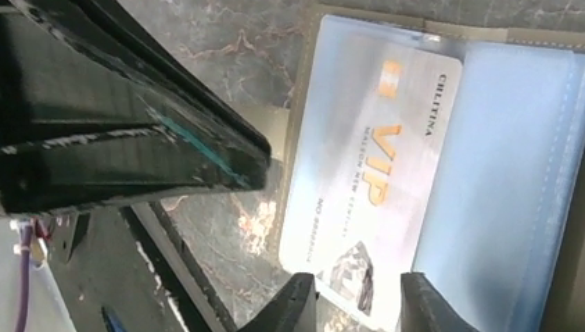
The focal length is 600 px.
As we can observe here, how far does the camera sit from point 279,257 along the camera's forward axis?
0.808ft

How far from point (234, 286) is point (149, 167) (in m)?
0.102

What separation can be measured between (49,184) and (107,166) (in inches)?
0.75

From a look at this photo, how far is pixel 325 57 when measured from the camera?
0.698 ft

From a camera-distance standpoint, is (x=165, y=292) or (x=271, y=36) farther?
(x=165, y=292)

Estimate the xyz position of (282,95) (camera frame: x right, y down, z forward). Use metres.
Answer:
(-0.003, -0.029, 0.253)

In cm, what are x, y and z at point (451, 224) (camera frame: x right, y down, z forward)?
(4.3, 1.6, 15.8)

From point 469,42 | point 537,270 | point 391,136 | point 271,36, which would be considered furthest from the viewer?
point 271,36

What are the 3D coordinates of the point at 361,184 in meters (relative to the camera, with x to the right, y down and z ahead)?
(0.023, 0.006, 0.195)

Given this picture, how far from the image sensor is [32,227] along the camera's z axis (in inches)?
20.42

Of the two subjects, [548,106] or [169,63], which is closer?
[548,106]

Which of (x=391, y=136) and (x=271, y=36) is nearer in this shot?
(x=391, y=136)

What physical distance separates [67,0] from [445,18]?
0.109 metres

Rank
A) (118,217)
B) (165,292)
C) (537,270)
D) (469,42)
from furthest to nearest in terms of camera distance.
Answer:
1. (118,217)
2. (165,292)
3. (469,42)
4. (537,270)

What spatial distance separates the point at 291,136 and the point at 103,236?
0.695ft

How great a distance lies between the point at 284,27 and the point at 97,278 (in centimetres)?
23.9

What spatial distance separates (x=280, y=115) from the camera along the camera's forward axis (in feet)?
0.829

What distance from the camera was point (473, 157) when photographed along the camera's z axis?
0.480ft

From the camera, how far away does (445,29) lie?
0.184 m

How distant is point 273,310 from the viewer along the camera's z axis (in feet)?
0.373

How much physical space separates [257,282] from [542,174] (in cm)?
16.6

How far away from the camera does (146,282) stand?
13.99 inches

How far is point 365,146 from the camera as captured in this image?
194mm
